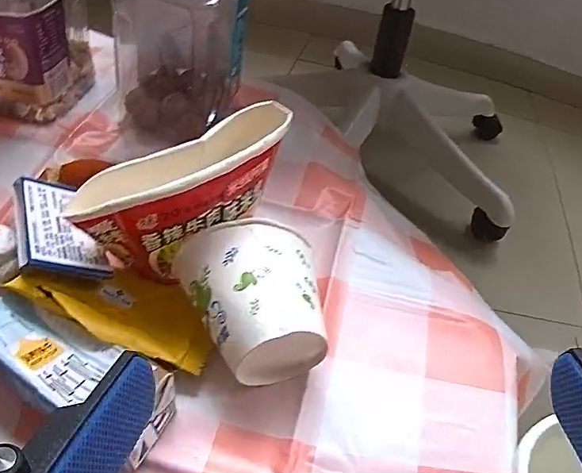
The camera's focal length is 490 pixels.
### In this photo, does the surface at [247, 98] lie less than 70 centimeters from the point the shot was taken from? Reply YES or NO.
YES

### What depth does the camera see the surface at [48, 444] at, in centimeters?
It's about 7.9 centimeters away.

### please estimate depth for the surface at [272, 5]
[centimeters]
118.4 centimeters.

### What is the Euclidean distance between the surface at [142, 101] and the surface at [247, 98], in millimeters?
approx 118 millimeters

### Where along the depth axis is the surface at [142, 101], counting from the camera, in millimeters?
Approximately 397 millimeters.

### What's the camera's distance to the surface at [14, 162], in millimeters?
Its depth is about 374 millimeters.

